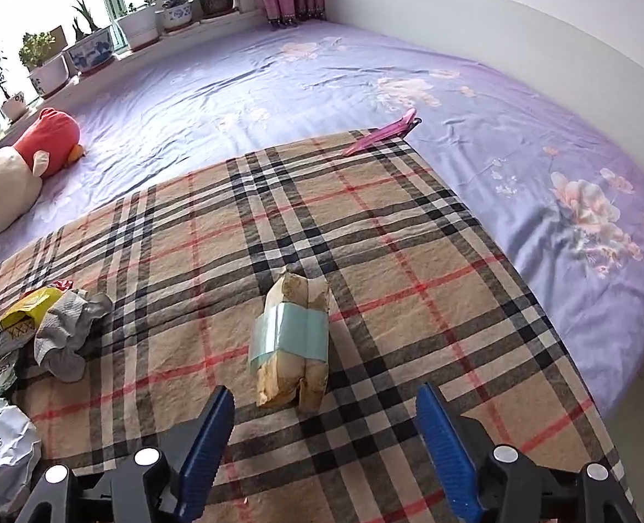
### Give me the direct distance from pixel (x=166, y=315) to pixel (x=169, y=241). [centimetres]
6.0 centimetres

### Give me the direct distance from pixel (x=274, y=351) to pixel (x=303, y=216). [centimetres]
10.6 centimetres

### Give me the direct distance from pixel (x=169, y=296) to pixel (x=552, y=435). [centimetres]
19.4 centimetres

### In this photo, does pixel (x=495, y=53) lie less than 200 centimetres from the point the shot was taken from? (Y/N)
Y

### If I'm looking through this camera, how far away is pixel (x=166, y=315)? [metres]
0.160 metres

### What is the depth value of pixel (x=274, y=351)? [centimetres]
11.0 centimetres

